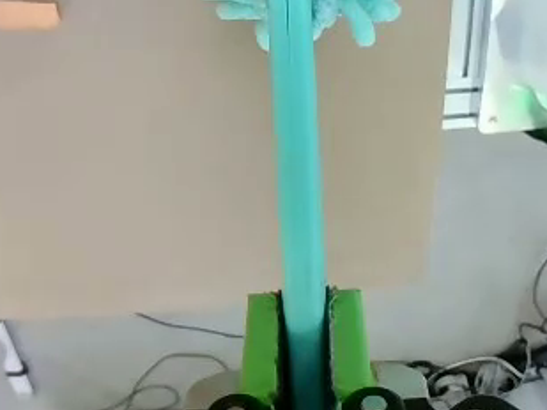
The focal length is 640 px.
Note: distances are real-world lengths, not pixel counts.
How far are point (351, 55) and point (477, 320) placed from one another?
162.8 centimetres

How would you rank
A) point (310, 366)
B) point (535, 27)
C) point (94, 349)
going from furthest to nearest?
point (94, 349) > point (535, 27) > point (310, 366)

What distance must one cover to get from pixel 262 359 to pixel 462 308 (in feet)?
6.076

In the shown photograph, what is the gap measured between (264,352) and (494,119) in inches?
23.08

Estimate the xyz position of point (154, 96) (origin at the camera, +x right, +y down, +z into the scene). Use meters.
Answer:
(-0.086, -0.079, 0.458)

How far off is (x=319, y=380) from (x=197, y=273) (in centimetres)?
42.3

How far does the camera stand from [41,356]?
5.948ft

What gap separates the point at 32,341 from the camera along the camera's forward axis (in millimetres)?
1775

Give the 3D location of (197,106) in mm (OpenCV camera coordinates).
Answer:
(-56, -72, 467)

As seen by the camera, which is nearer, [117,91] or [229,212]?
[117,91]

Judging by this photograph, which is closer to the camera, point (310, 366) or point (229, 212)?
point (310, 366)

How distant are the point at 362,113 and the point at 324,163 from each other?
5.0 cm

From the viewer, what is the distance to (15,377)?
1.825 m

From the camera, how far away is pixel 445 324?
189.4 centimetres

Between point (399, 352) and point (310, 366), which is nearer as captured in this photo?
point (310, 366)

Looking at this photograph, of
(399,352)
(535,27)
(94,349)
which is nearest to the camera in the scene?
(535,27)

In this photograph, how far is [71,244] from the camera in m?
0.524

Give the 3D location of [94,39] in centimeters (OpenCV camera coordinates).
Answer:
(-12.6, -11.5, 42.9)

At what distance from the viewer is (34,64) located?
1.421 ft

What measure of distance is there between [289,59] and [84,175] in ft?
1.275

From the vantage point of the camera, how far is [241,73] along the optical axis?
45.7 cm

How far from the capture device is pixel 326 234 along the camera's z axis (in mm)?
548

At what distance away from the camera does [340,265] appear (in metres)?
0.570
